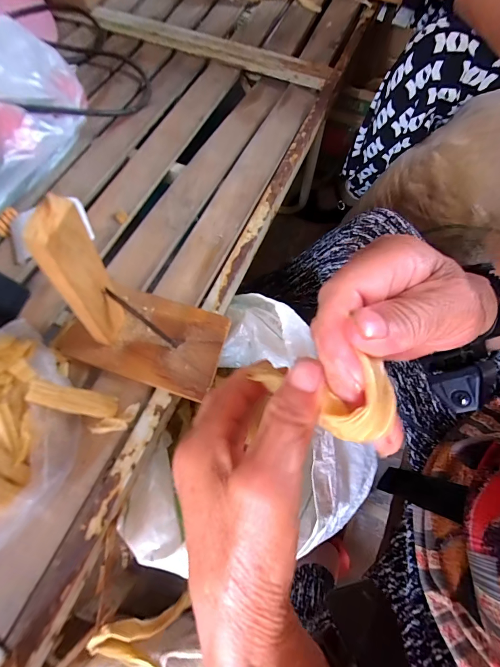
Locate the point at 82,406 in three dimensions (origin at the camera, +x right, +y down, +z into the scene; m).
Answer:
(-0.165, 0.071, 0.308)

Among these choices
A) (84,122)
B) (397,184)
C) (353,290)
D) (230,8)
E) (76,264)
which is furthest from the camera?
(230,8)

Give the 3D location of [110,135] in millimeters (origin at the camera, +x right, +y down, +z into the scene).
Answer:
(-228, -324, 513)

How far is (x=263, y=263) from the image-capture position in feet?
2.651

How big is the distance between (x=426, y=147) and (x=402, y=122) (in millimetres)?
94

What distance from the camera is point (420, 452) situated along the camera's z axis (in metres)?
0.364

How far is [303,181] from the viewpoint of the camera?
77.7 cm

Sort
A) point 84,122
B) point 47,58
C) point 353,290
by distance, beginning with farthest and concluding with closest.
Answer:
point 84,122 → point 47,58 → point 353,290

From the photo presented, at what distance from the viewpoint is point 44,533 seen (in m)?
0.286

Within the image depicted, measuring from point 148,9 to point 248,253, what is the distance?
744mm

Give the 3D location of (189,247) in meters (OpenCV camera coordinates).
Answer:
(-0.081, -0.116, 0.421)

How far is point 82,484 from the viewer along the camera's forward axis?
309mm

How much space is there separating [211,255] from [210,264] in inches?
0.52

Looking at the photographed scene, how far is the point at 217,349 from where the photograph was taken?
354 mm

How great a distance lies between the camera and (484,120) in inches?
17.41

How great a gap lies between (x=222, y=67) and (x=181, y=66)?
7.8cm

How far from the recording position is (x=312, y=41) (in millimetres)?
608

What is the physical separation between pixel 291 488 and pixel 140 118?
24.56 inches

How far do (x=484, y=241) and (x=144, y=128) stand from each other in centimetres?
56.8

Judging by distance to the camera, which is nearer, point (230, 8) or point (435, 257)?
point (435, 257)

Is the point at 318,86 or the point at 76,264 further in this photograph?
the point at 318,86

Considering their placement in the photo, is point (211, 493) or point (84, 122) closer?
point (211, 493)

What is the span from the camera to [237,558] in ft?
0.391
